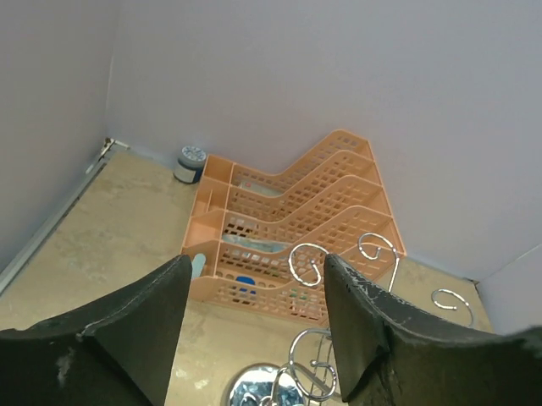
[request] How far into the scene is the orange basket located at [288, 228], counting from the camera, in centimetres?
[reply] Approx. 71.1 centimetres.
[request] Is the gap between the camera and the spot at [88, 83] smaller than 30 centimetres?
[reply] No.
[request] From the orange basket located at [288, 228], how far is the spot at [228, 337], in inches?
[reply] Approx. 9.8 inches.
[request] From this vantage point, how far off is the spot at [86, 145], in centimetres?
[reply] Approx. 70.2 centimetres.
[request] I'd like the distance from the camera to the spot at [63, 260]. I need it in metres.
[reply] Approx. 0.562 metres.
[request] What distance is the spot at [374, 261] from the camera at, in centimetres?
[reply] Approx. 52.5 centimetres.
